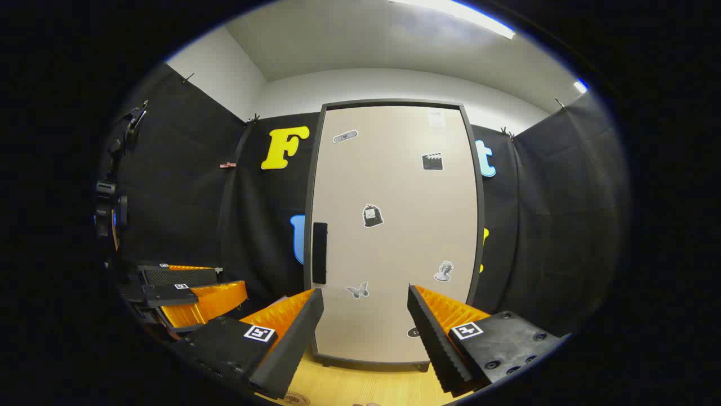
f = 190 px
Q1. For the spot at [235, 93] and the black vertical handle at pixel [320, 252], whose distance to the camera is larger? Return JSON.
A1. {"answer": "spot at [235, 93]"}

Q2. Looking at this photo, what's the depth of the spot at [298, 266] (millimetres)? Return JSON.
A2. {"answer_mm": 796}

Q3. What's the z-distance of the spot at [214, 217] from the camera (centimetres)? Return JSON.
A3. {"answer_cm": 77.4}

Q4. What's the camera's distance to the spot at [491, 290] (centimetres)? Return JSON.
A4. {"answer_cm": 76.3}

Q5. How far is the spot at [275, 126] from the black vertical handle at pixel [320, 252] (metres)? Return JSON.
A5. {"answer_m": 1.072}

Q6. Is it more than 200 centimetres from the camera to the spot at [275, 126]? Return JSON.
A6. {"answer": false}

